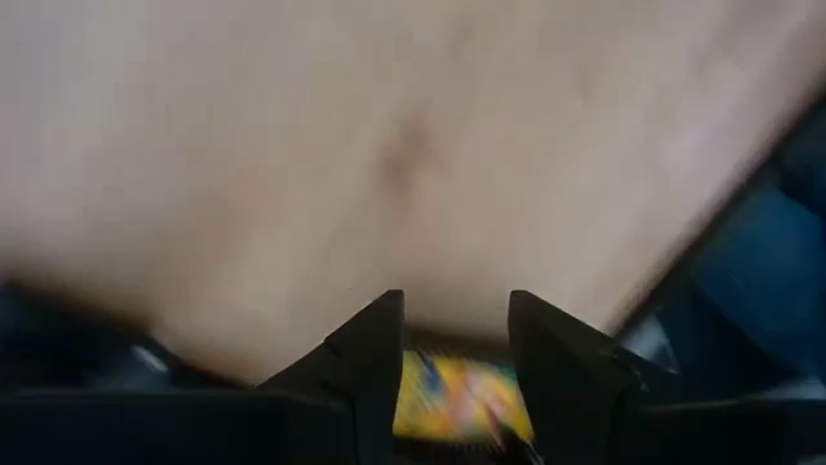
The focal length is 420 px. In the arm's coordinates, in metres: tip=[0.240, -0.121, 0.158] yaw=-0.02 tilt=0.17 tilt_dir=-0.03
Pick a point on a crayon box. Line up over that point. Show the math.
Crayon box: at (451, 395)
Going straight down, the gripper lands at: (389, 177)
Gap right in the picture: about 0.044 m
Gap up in the picture: about -0.175 m
Picture right, in the arm's axes = (cos(yaw), sin(yaw)) = (cos(-0.02), sin(-0.02)) = (1.000, -0.020)
Picture up, in the arm's axes = (-sin(yaw), cos(yaw)) = (0.020, 1.000)
Move = gap right * picture right + gap up * picture up = 0.044 * (1.000, -0.020) + (-0.175) * (0.020, 1.000) = (0.040, -0.176) m
New position = tip + move = (0.240, -0.121) + (0.040, -0.176) = (0.280, -0.297) m
Length of the move = sqrt(0.040^2 + (-0.176)^2) = 0.180 m
Lined up to begin with (within 0.02 m)? 0.180 >= 0.02, so no
